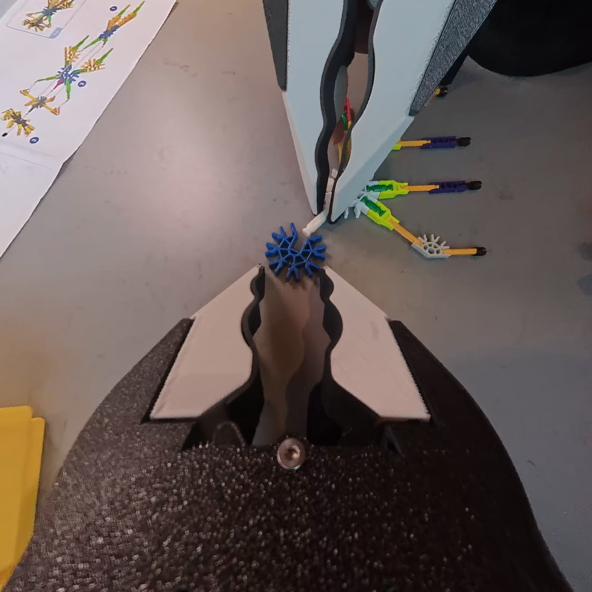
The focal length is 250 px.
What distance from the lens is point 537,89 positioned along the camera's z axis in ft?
0.610

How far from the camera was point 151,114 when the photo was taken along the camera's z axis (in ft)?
0.635

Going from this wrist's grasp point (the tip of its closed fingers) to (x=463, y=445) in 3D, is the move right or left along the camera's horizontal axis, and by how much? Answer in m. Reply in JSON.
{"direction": "right", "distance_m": 0.039}

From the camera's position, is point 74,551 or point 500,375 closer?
point 74,551

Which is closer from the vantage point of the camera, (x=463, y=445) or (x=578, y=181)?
(x=463, y=445)

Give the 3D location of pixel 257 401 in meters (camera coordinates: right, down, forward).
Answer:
(-0.012, 0.032, 0.075)

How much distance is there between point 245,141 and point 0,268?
186mm

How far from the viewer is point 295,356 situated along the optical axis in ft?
0.472

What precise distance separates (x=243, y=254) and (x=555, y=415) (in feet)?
0.640

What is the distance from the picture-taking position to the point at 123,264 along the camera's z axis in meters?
0.162

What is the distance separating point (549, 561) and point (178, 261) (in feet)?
0.595

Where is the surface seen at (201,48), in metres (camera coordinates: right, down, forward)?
(-0.080, -0.208, 0.209)

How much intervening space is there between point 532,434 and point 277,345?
141mm

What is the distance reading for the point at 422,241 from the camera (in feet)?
0.503

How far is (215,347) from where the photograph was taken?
0.271 feet

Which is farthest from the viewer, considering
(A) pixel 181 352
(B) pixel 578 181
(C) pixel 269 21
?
(B) pixel 578 181

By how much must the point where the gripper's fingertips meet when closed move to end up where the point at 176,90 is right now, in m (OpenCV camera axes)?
(-0.096, -0.150, 0.046)

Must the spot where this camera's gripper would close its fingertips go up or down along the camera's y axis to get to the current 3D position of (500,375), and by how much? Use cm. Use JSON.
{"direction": "down", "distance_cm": 5.8}

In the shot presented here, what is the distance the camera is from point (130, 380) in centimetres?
7.2

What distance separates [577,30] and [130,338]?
1.218 feet

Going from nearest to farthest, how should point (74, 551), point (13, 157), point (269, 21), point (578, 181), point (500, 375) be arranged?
point (74, 551) → point (269, 21) → point (500, 375) → point (578, 181) → point (13, 157)

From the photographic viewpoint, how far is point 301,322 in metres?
0.149

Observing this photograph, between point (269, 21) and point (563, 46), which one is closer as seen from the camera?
point (269, 21)

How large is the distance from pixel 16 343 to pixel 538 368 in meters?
0.304

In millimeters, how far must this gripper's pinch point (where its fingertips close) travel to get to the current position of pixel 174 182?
112

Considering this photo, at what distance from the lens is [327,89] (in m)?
0.119

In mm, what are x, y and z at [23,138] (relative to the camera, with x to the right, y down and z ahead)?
(-209, -121, 191)
